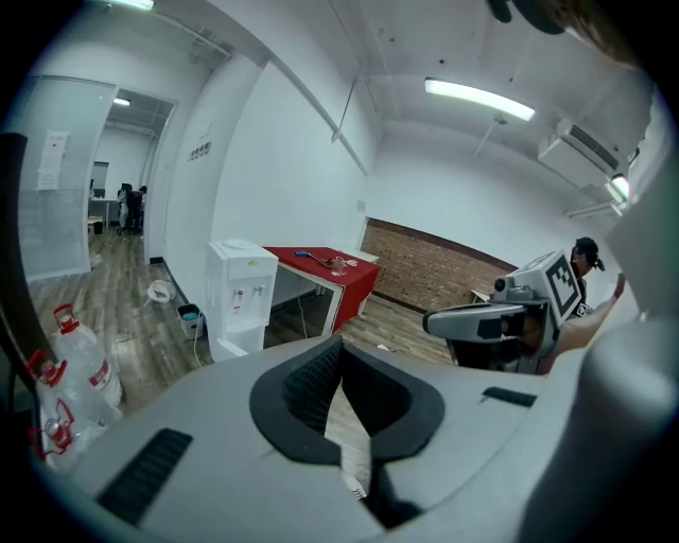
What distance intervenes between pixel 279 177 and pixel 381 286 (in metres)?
2.57

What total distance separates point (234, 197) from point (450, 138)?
11.260 feet

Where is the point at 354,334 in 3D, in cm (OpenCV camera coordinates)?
(16.8, 74.4, 173.1)

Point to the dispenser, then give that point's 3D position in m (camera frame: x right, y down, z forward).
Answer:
(242,298), at (-0.499, 0.151, 0.738)

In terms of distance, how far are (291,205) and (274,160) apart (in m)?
0.42

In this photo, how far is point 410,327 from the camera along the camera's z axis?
7.231 ft

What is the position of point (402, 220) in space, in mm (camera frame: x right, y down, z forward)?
(1130, -889, 2717)

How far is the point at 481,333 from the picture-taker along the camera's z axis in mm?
119

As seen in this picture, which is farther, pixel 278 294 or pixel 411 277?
pixel 411 277

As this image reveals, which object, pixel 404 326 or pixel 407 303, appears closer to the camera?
pixel 404 326

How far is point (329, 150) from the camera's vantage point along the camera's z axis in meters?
1.54

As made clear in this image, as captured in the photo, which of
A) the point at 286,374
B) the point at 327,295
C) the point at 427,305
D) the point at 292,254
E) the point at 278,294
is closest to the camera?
the point at 286,374

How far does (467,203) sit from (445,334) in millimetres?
3197

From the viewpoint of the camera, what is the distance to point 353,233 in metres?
3.00

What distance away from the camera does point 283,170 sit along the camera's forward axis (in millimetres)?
1154

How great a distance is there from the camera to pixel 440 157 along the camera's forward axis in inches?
89.54

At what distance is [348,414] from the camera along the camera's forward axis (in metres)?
0.84

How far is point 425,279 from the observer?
2.76 meters
